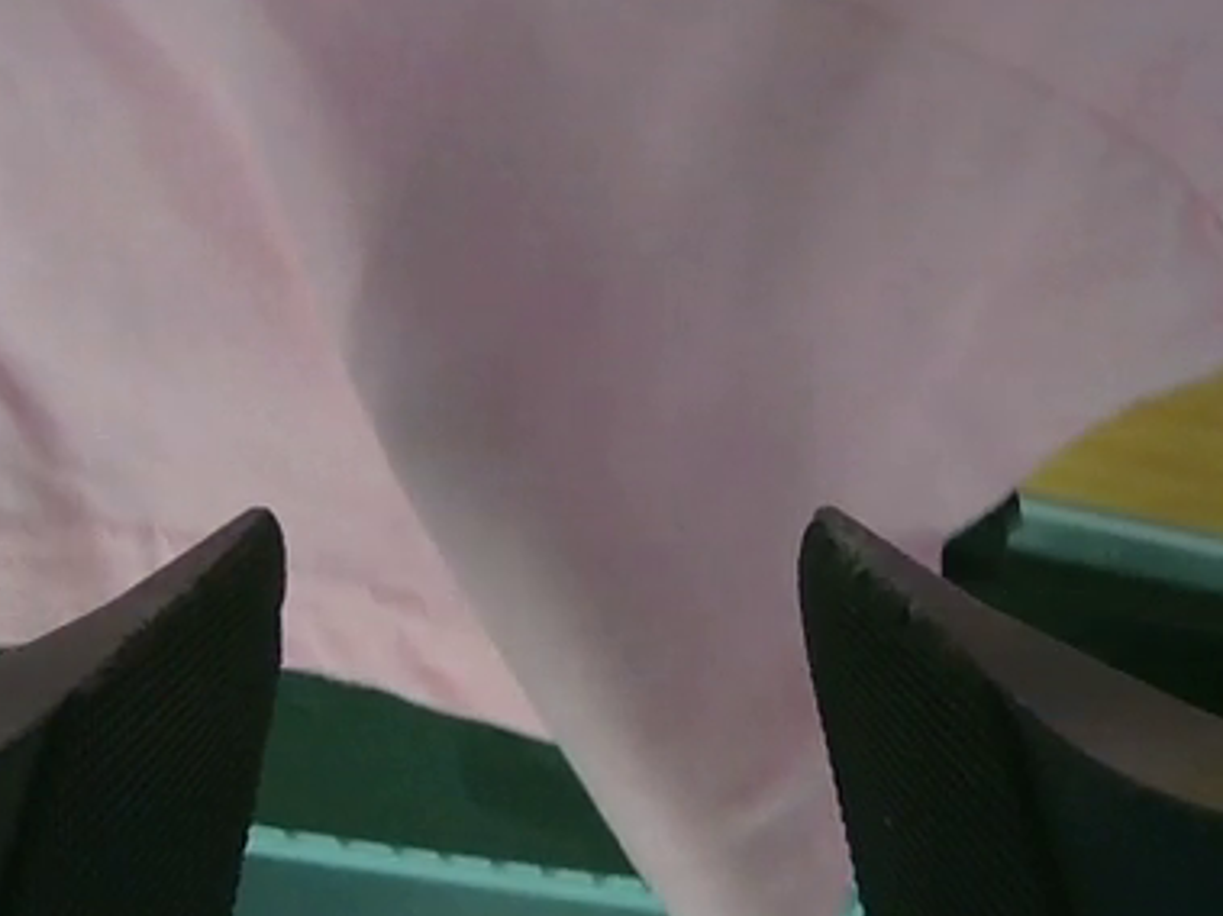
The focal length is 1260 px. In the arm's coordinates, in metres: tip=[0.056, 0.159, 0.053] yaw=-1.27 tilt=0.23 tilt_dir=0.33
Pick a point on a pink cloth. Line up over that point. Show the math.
Pink cloth: pixel (543, 101)
Where the gripper would land: (548, 350)
Offset right in the image ≈ 0.000 m
Offset up in the image ≈ 0.039 m
Image right, in the arm's axes = (cos(yaw), sin(yaw)) = (cos(-1.27), sin(-1.27)) = (0.296, -0.955)
Image up, in the arm's axes = (-sin(yaw), cos(yaw)) = (0.955, 0.296)
Move = offset right × image right + offset up × image up = 0.000 × (0.296, -0.955) + 0.039 × (0.955, 0.296) = (0.037, 0.012) m
Target = tip + move = (0.056, 0.159) + (0.037, 0.012) = (0.093, 0.171) m
Distance to move = √(0.037² + 0.012²) = 0.039 m
Lined up already (within 0.02 m)? 0.039 ≥ 0.02, so no
